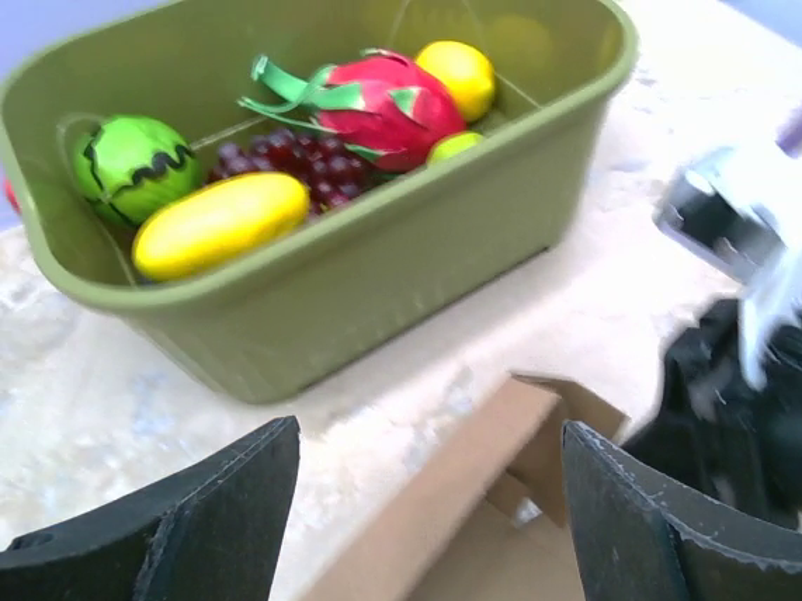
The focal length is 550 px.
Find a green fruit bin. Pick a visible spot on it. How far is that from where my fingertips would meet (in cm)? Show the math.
Where the fingertips would meet: pixel (428, 432), depth: about 14.8 cm
Green fruit bin: pixel (260, 326), depth: about 30.7 cm
Ahead = object depth - fingertip depth = 30.7 - 14.8 = 15.9 cm
Right of the fingertips: about -10.3 cm
Down from the fingertips: about -3.3 cm
Distance = sqrt(ahead^2 + right^2 + down^2) = sqrt(15.9^2 + (-10.3)^2 + (-3.3)^2) = 19.2 cm
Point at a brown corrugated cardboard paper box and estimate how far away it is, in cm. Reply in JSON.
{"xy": [447, 589], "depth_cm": 33.5}
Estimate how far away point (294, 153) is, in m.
0.43
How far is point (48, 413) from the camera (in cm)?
41.2
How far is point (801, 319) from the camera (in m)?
0.20
